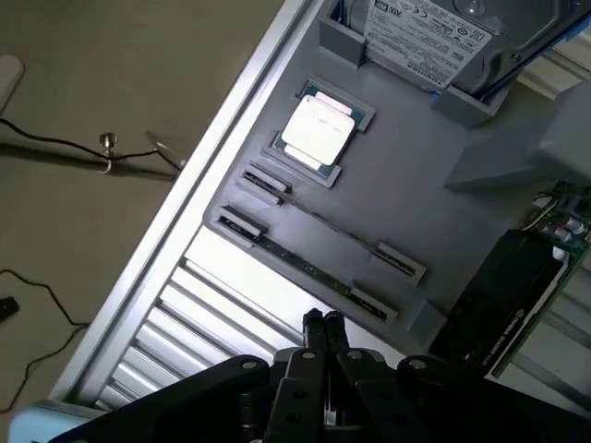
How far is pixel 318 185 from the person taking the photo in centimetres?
27.0

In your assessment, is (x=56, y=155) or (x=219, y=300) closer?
(x=219, y=300)

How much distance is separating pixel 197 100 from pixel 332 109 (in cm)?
100.6

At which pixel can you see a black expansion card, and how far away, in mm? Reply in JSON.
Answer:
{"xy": [503, 296], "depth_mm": 200}

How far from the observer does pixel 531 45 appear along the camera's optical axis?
0.16 m

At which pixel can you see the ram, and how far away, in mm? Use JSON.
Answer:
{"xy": [296, 261], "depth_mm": 259}

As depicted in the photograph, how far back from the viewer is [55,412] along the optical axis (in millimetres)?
260

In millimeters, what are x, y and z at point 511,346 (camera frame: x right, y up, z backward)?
(116, -65, -193)

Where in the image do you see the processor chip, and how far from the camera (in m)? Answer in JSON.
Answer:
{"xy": [319, 129], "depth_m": 0.256}

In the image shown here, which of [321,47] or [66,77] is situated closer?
[321,47]

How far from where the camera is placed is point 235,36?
113.5cm

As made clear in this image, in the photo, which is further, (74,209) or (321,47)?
(74,209)

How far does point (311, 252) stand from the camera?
27.3cm

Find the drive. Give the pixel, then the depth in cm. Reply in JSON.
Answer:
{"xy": [434, 37], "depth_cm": 19.1}

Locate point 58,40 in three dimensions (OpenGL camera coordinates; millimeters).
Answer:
(-790, 621, -1202)

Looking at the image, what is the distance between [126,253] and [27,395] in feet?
2.02

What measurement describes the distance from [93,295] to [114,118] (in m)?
0.59

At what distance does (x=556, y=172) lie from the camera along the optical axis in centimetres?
13.8

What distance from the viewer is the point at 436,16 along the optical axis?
0.17m

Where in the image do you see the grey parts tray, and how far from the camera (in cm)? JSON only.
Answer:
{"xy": [415, 194], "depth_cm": 26.4}

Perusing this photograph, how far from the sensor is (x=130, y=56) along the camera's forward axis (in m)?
1.17

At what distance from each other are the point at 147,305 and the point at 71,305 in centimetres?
113.0
